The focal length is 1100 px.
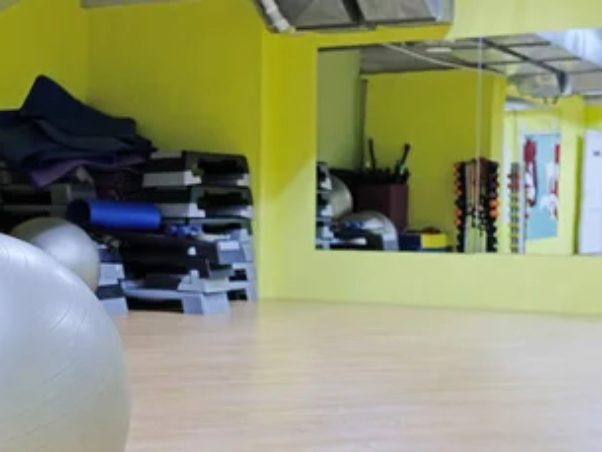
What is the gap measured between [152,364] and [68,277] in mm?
2958

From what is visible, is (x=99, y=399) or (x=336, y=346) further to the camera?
(x=336, y=346)

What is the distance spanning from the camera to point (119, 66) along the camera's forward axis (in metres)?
9.21

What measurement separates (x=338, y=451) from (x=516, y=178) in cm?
537

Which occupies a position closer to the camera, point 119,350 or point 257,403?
point 119,350

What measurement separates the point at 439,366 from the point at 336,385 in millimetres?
799

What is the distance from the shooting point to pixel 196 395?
4306 mm

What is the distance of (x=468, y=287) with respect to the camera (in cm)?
836

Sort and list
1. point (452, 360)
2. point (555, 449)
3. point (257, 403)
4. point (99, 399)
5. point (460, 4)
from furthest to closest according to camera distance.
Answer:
1. point (460, 4)
2. point (452, 360)
3. point (257, 403)
4. point (555, 449)
5. point (99, 399)

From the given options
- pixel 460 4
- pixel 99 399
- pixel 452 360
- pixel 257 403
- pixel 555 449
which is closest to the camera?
pixel 99 399

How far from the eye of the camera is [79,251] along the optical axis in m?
6.76

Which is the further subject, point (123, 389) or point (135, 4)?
point (135, 4)

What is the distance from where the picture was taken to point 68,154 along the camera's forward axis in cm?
785

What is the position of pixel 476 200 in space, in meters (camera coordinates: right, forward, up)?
(1.33, 8.58, 0.19)

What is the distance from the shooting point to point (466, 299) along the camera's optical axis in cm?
835

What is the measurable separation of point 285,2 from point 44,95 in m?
2.01

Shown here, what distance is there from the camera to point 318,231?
29.3ft

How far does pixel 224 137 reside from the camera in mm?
8891

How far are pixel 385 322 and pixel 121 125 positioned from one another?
2803 millimetres

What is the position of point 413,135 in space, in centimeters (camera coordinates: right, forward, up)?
(90, 903, 73)

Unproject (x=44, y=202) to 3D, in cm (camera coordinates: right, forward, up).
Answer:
(-182, 768, 17)

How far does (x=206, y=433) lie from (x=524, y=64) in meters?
5.42

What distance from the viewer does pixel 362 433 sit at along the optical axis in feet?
12.0
